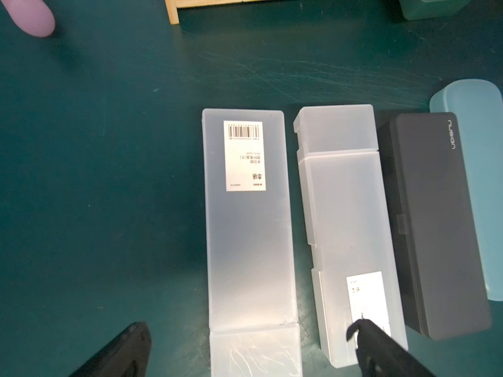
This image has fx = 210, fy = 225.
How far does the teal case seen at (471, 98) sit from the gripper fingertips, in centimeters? About 29.8 centimeters straight-line.
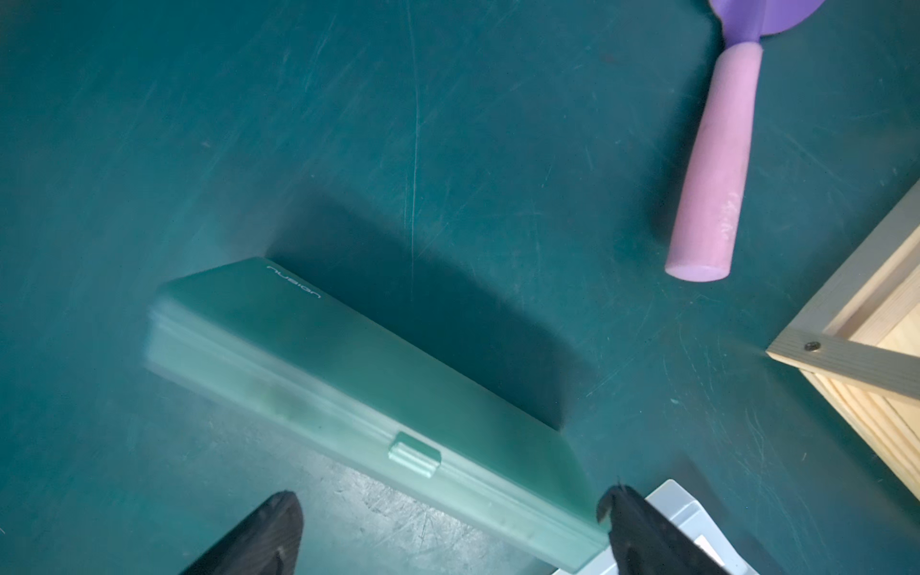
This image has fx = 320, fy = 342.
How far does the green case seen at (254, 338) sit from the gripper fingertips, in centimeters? About 7.7 centimeters straight-line.
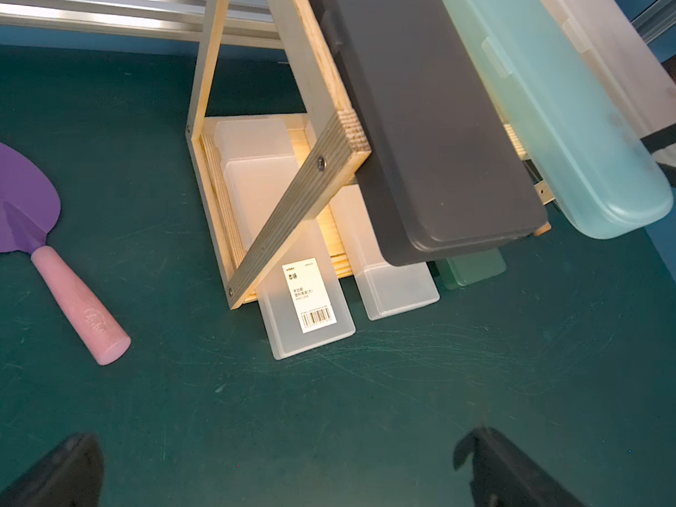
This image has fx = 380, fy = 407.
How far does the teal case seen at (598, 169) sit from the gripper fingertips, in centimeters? About 19.5 centimeters straight-line.
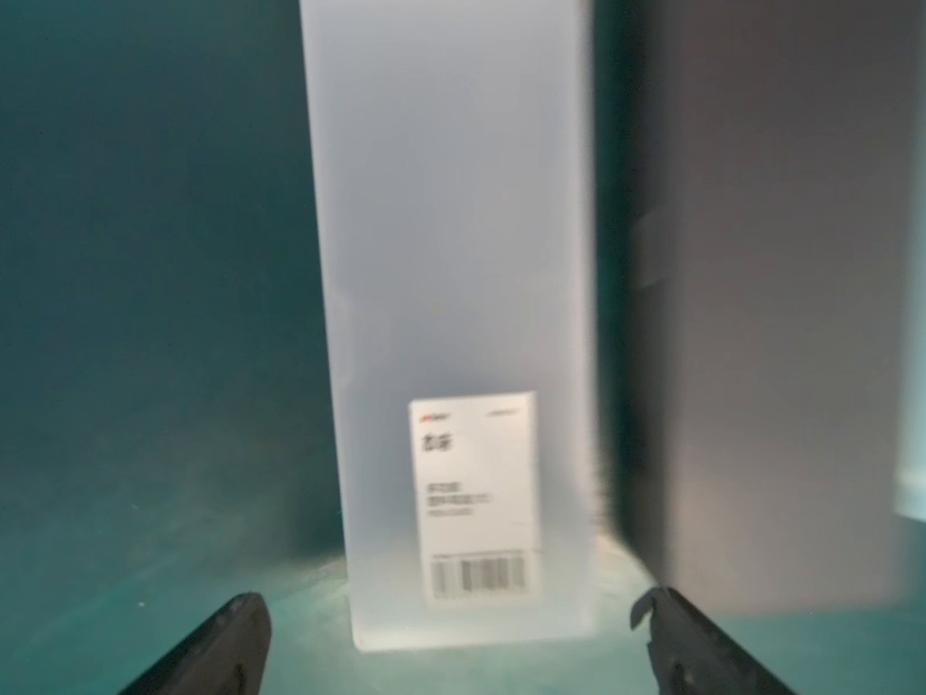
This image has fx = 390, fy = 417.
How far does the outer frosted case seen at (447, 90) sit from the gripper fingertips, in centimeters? About 11.5 centimeters straight-line.
